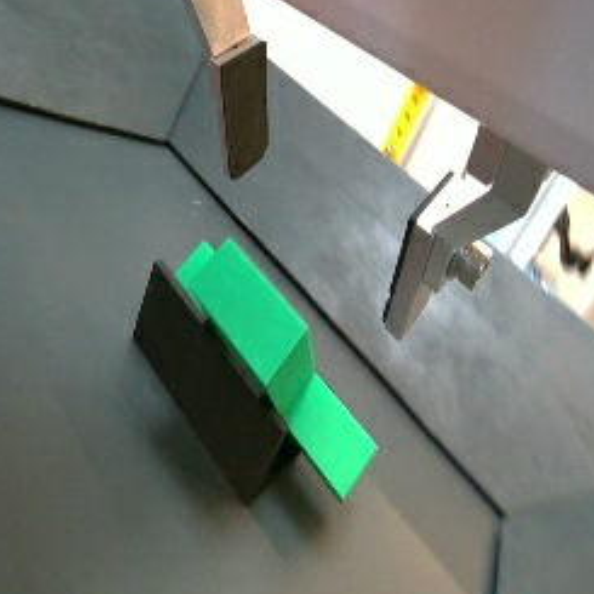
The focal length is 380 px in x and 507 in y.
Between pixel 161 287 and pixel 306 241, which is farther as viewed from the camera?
pixel 306 241

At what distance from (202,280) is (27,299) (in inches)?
4.89

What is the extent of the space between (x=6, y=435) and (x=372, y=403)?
297 millimetres

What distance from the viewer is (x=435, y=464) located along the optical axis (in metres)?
0.36

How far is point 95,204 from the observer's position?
13.78 inches

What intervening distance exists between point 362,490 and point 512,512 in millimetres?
181

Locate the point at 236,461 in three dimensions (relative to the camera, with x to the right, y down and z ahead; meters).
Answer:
(-0.035, 0.072, 0.220)

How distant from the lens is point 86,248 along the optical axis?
0.984 ft

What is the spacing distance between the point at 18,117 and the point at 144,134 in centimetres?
15.7

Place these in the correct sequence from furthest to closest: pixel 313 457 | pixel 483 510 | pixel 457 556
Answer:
pixel 483 510
pixel 457 556
pixel 313 457

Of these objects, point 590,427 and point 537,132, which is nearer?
point 537,132

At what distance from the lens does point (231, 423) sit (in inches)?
8.64

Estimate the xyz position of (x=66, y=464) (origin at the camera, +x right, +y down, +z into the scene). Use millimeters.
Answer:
(-112, 61, 181)

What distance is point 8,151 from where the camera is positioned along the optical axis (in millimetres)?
331

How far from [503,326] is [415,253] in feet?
1.24

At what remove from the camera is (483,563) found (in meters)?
0.30

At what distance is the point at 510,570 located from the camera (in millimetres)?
290

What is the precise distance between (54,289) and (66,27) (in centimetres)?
30.4

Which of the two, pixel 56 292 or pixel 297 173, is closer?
pixel 56 292

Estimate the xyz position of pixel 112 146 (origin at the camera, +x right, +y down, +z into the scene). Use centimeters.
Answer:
(-22.4, -13.7, 45.6)

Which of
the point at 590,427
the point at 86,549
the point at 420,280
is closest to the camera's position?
the point at 420,280

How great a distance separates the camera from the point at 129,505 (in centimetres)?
18.4

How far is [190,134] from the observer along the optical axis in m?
0.56
